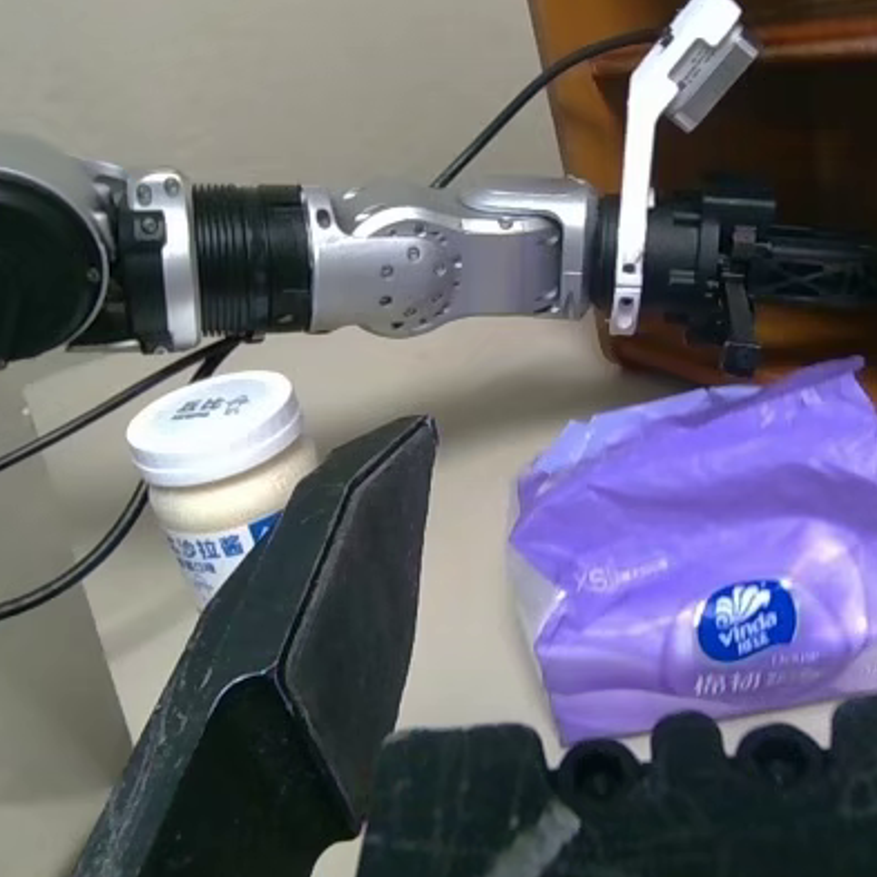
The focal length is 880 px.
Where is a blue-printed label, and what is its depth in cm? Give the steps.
Pixel: (750, 617)
Edges: (696, 635), (793, 603)
Span in pixels = sqrt((793 - 696)^2 + (635 - 603)^2) = 102 px
True span: about 2.5 cm
Distance = focal length * true span / span in pixels = 880 * 2.5 / 102 = 21.6 cm
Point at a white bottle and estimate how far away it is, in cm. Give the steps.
Pixel: (219, 445)
Edges: (155, 511), (316, 451)
Span in pixels = sqrt((316 - 155)^2 + (511 - 451)^2) = 172 px
True span: about 5.4 cm
Distance = focal length * true span / span in pixels = 880 * 5.4 / 172 = 27.6 cm
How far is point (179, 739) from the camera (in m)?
0.061
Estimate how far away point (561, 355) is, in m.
0.518
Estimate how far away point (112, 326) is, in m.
0.293
